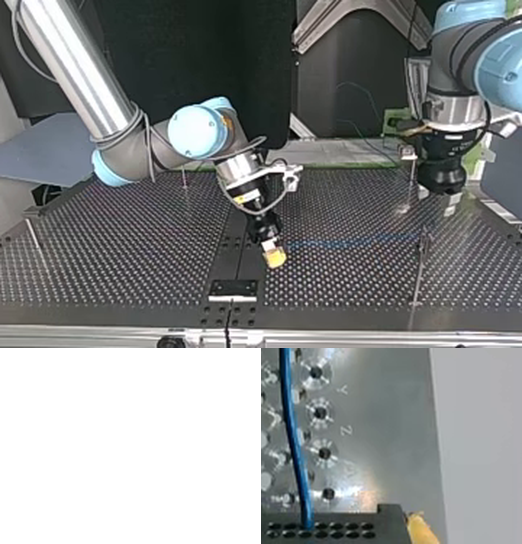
> Estimate the camera's range to the surface at <278, 508>. Give it in inches.
That's 9.2 inches.
> Give me the direct distance from the surface at <278, 508> to the surface at <351, 387>. Give it in inches.
Close to 2.8 inches.
> the surface at <303, 375> vs the surface at <461, 518>, which is further away
The farther one is the surface at <461, 518>.
